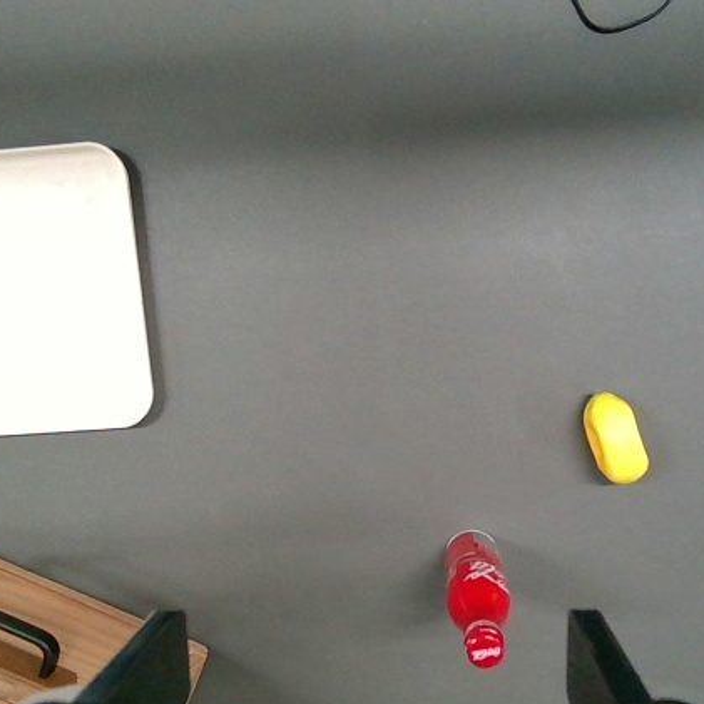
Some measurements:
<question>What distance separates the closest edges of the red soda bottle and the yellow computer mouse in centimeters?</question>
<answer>12cm</answer>
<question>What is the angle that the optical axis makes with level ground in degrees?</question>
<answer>84°</answer>
